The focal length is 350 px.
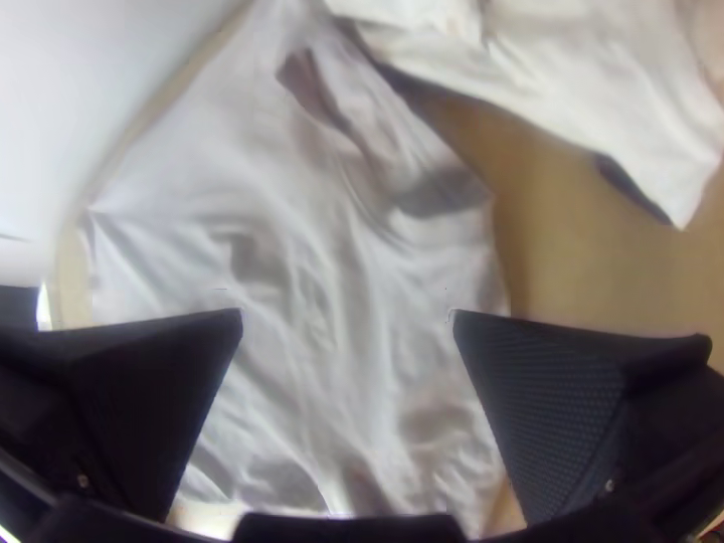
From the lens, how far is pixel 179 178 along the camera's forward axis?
0.368 metres

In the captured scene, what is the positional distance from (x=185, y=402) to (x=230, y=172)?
29.9 cm

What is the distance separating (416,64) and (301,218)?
0.153m

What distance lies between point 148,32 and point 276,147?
45.7 cm

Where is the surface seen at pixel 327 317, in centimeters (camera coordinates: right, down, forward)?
(-2.7, 3.6, 27.0)

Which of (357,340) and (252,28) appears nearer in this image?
(357,340)

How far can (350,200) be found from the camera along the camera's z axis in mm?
265

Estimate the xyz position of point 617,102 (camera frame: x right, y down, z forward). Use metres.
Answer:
(0.133, -0.081, 0.125)

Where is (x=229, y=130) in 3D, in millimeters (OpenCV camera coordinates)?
(-143, -150, 330)

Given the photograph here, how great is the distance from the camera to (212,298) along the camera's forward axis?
320mm

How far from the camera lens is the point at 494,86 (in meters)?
0.181

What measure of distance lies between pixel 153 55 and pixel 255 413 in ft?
2.139

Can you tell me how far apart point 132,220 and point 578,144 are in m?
0.533

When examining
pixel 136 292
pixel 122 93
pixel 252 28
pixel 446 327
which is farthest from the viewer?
pixel 122 93

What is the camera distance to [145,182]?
40.7 cm

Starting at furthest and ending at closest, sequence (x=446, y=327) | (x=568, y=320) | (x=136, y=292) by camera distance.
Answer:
(x=136, y=292)
(x=446, y=327)
(x=568, y=320)

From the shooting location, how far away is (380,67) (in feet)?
0.739

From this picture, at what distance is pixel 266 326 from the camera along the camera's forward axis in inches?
11.49

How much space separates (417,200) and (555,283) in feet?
0.372

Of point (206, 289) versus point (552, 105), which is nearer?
point (552, 105)

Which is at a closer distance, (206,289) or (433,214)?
(433,214)

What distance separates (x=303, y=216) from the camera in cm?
28.2

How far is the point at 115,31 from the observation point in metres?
0.383
